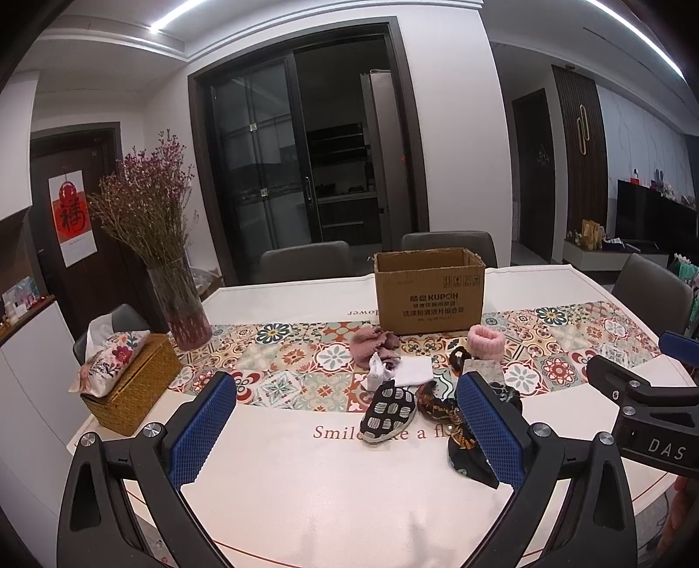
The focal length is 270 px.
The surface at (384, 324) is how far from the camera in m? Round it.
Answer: 0.6 meters
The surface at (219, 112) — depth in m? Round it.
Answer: 1.5 meters
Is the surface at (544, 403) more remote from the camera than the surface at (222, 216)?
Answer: no
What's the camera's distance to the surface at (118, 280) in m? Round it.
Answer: 1.5 meters
